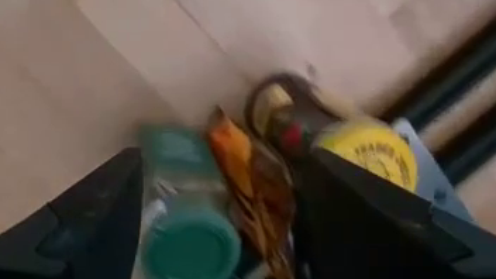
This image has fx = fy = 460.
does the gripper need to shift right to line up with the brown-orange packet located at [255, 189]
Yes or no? yes
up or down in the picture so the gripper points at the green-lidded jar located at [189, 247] down
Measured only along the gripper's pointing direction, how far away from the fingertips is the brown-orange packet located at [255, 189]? 9.8 cm
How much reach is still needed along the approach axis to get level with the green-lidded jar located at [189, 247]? 6.8 cm
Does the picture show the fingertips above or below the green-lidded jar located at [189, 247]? above
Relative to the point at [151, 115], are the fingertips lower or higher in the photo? lower
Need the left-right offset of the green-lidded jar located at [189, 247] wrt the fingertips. left: 0.9 cm
